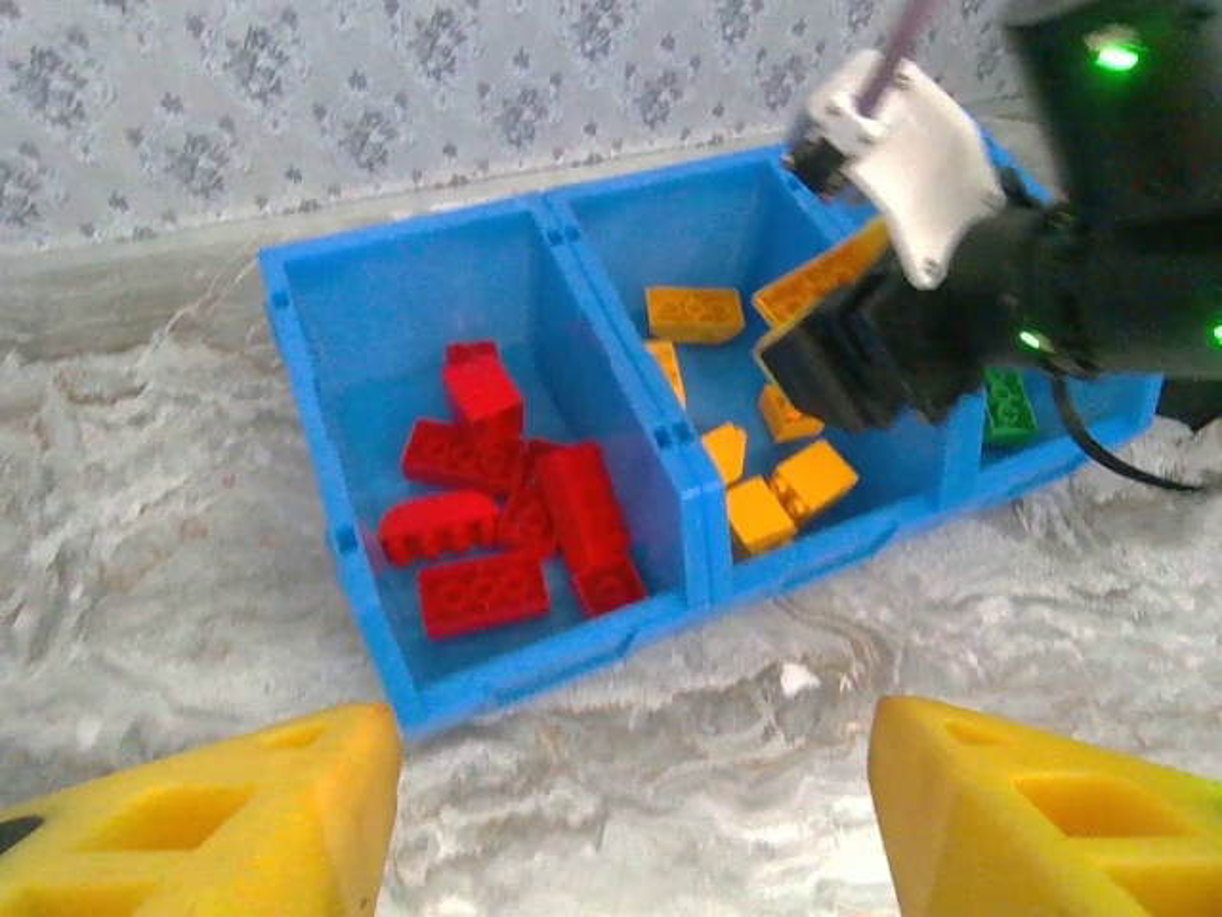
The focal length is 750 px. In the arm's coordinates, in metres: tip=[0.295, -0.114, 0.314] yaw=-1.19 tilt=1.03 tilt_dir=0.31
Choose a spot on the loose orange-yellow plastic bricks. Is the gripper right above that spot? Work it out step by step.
Loose orange-yellow plastic bricks: at (760, 514)
Going straight down, the gripper lands at: (559, 894)
Gap right in the image ≈ 0.102 m
Gap up in the image ≈ 0.181 m
Image right, in the arm's axes = (cos(yaw), sin(yaw)) = (cos(-1.19), sin(-1.19)) = (0.372, -0.928)
Image up, in the arm's axes = (-sin(yaw), cos(yaw)) = (0.928, 0.372)
Move = gap right · image right + gap up · image up = 0.102 · (0.372, -0.928) + 0.181 · (0.928, 0.372) = (0.206, -0.027) m
Target = tip + move = (0.295, -0.114) + (0.206, -0.027) = (0.501, -0.141) m
Length of the move = √(0.206² + (-0.027)²) = 0.208 m
Lined up (within 0.02 m)? 0.208 ≥ 0.02, so no
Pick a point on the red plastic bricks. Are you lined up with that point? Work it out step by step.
Red plastic bricks: at (482, 593)
Going straight down, the gripper lands at: (559, 894)
Gap right in the image ≈ -0.047 m
Gap up in the image ≈ 0.134 m
Image right, in the arm's axes = (cos(yaw), sin(yaw)) = (cos(-1.19), sin(-1.19)) = (0.372, -0.928)
Image up, in the arm's axes = (-sin(yaw), cos(yaw)) = (0.928, 0.372)
Move = gap right · image right + gap up · image up = -0.047 · (0.372, -0.928) + 0.134 · (0.928, 0.372) = (0.107, 0.093) m
Target = tip + move = (0.295, -0.114) + (0.107, 0.093) = (0.402, -0.021) m
Length of the move = √(0.107² + 0.093²) = 0.142 m
Lined up (within 0.02 m)? 0.142 ≥ 0.02, so no
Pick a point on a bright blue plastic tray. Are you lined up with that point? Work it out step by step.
Bright blue plastic tray: at (382, 237)
Going straight down, the gripper lands at: (559, 894)
Gap right in the image ≈ -0.109 m
Gap up in the image ≈ 0.286 m
Image right, in the arm's axes = (cos(yaw), sin(yaw)) = (cos(-1.19), sin(-1.19)) = (0.372, -0.928)
Image up, in the arm's axes = (-sin(yaw), cos(yaw)) = (0.928, 0.372)
Move = gap right · image right + gap up · image up = -0.109 · (0.372, -0.928) + 0.286 · (0.928, 0.372) = (0.225, 0.208) m
Target = tip + move = (0.295, -0.114) + (0.225, 0.208) = (0.520, 0.094) m
Length of the move = √(0.225² + 0.208²) = 0.306 m
Lined up (within 0.02 m)? 0.306 ≥ 0.02, so no
